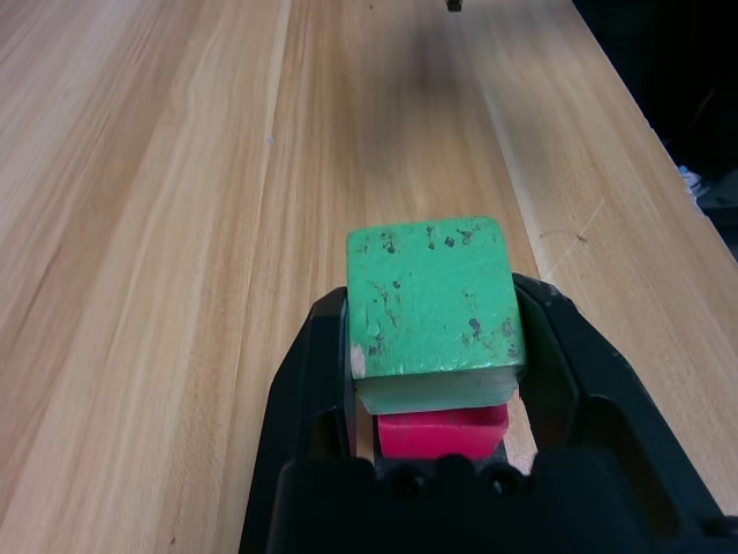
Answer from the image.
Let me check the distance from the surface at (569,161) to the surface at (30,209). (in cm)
31.0 centimeters.
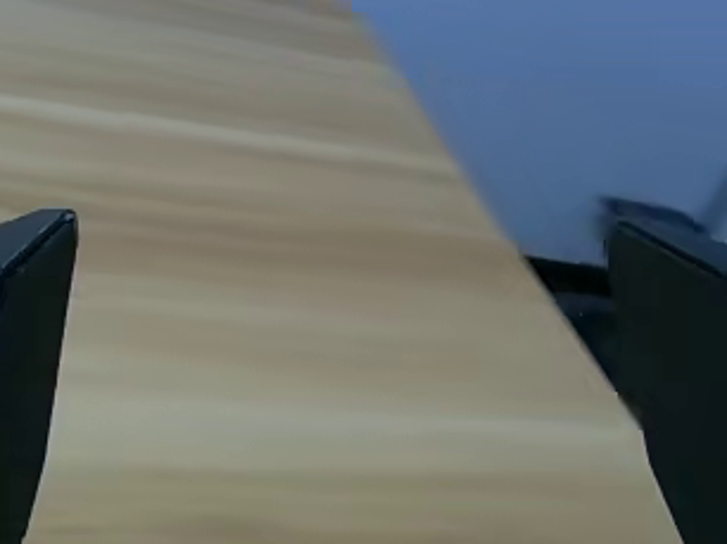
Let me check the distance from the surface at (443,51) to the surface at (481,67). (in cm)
7.7 centimeters.
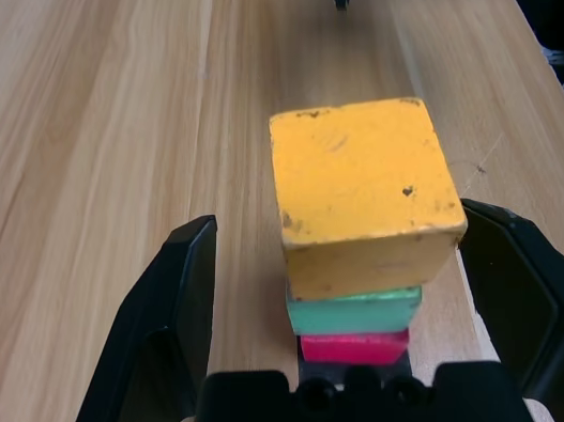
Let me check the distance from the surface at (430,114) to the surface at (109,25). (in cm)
25.5 centimeters.
